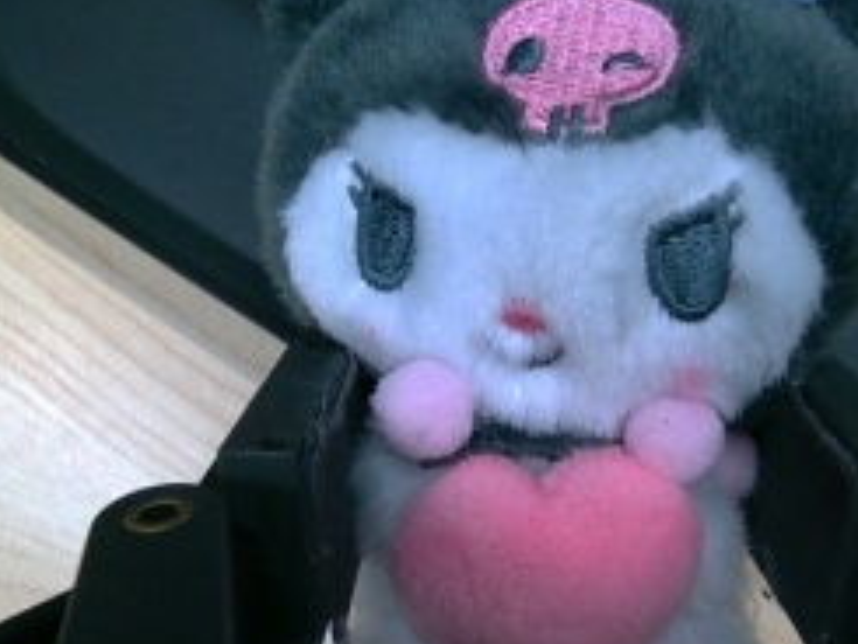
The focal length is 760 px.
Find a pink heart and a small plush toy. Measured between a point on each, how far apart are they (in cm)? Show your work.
Pink heart: at (541, 565), depth ≈ 7.2 cm
Small plush toy: at (576, 169), depth ≈ 6.9 cm
Difference across the image ≈ 3.7 cm
Depth difference = 7.2 - 6.9 = 0.3 cm
Distance = sqrt(difference across the image^2 + depth difference^2) = sqrt(3.7^2 + 0.3^2) = 3.7 cm
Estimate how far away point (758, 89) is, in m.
0.066
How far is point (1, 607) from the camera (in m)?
0.177
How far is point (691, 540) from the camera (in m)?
0.076
